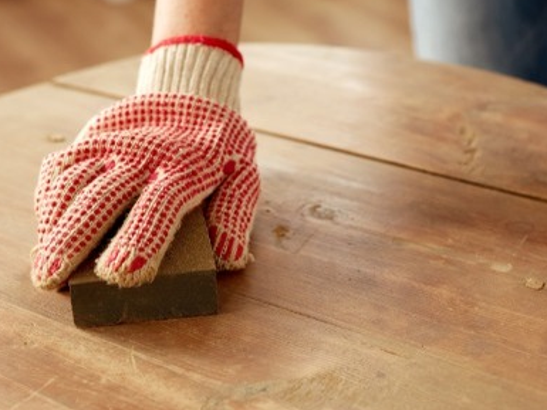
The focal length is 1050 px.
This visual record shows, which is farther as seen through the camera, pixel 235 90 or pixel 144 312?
pixel 235 90

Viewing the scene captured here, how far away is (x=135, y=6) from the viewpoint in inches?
110

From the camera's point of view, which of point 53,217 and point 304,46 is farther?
point 304,46

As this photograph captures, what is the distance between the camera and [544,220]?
0.77 m

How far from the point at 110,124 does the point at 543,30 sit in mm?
579

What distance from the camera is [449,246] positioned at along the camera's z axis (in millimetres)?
742

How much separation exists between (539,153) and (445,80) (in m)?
0.16

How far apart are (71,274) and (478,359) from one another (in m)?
0.26

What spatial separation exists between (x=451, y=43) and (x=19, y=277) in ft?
2.02

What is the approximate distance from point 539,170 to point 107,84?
0.41 m

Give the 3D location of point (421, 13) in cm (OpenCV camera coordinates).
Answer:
(17, -22, 118)

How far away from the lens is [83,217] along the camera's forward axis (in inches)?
26.2

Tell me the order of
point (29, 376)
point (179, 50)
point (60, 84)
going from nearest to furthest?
point (29, 376) < point (179, 50) < point (60, 84)

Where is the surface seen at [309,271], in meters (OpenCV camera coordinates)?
(0.02, 0.05, 0.72)

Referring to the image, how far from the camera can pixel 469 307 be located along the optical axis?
0.68 meters

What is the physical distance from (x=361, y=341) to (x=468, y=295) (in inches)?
3.4

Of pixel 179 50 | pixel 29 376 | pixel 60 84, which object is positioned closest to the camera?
pixel 29 376

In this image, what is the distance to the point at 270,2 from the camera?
2.79m

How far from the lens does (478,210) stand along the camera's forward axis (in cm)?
78

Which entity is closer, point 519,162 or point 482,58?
point 519,162

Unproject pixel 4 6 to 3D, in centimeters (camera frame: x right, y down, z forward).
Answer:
(-71, -53, 279)

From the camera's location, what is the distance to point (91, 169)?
2.29ft

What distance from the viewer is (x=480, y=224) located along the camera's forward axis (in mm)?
766
